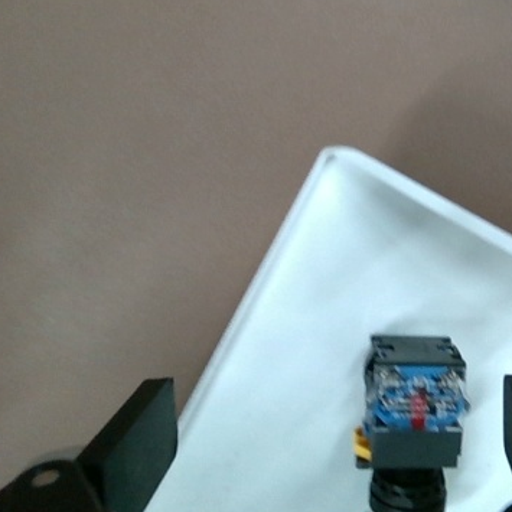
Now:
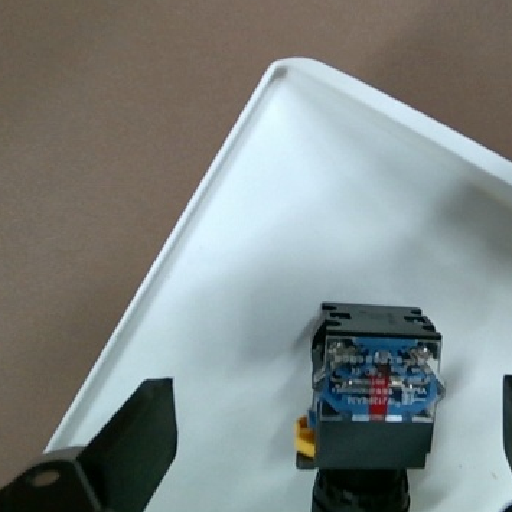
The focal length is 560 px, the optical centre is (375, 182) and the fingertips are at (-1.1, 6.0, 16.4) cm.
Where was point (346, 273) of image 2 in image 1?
[388, 315]
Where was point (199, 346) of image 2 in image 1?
[275, 374]
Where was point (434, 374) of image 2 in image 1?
[462, 393]
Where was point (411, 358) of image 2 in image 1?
[443, 381]
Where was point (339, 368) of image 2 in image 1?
[386, 390]
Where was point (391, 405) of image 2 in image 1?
[428, 419]
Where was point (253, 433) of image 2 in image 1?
[320, 440]
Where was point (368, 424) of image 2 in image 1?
[411, 434]
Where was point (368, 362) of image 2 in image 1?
[409, 385]
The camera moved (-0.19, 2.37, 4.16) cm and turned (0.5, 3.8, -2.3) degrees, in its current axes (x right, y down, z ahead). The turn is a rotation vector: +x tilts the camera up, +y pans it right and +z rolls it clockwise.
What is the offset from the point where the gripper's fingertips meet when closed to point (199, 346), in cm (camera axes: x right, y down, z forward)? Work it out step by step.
Same point in image 1: (275, 374)
Lens distortion: small
Corrected for the turn = (275, 374) rotated by (-0.5, -3.8, 2.3) degrees = (228, 377)
Parallax in y = 377 - 346 = 31 px
Pixels from centre = 377 - 182 = 195 px
Depth = (focal length * move down - pixels from centre * move ahead) / parallax = (560 * 2.37 - 195 * 4.16) / 31 = (1327.2 - 811.2) / 31 = 516 / 31 = 16.6 cm
Right of the camera = (x - centre x) * depth / focal length = (199 - 375) * 16.6 / 560 = -5.2 cm
Down from the camera = (y - centre y) * depth / focal length = (346 - 182) * 16.6 / 560 = 4.9 cm
From the fingertips = (right, down, depth) - fingertips = (-5.2, 4.9, 16.6) - (-1.1, 6.0, 16.4) = (-4.1, -1.1, 0.2) cm
Would closing now pinch that exact spot? maybe
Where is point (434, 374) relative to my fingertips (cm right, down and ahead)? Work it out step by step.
Same point in image 1: (462, 393)
Lens distortion: small
Corrected for the turn = (462, 393) rotated by (-0.5, -3.8, 2.3) degrees = (416, 400)
Parallax in y = 400 - 374 = 26 px
Pixels from centre = 400 - 182 = 218 px
Depth = (focal length * move down - pixels from centre * move ahead) / parallax = (560 * 2.37 - 218 * 4.16) / 26 = (1327.2 - 906.88) / 26 = 420.32 / 26 = 16.2 cm
Right of the camera = (x - centre x) * depth / focal length = (434 - 375) * 16.2 / 560 = 1.7 cm
Down from the camera = (y - centre y) * depth / focal length = (374 - 182) * 16.2 / 560 = 5.6 cm
From the fingertips = (right, down, depth) - fingertips = (1.7, 5.6, 16.2) - (-1.1, 6.0, 16.4) = (2.8, -0.4, -0.2) cm
Would closing now pinch that exact spot? maybe
